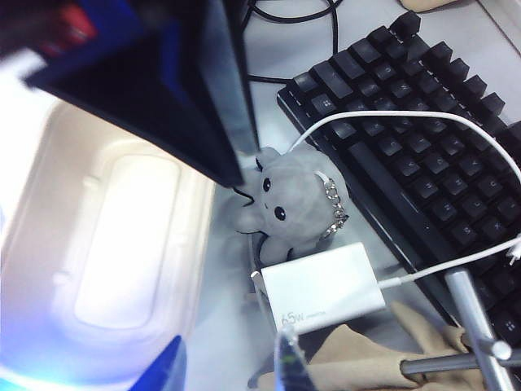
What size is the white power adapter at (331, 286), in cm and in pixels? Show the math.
True size ≈ 6.6 cm
Edges: (270, 304), (374, 275)
Size in pixels = √((374 − 270)² + (304 − 275)²) = 108 px
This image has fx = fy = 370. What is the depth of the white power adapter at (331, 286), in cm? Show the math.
Depth = focal length × true size / size in pixels = 370 × 6.6 / 108 = 22.6 cm
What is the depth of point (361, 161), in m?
0.264
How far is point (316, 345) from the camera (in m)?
0.240
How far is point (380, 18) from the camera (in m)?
0.359
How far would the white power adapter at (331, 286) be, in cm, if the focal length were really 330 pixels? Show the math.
Depth = focal length × true size / size in pixels = 330 × 6.6 / 108 = 20.2 cm
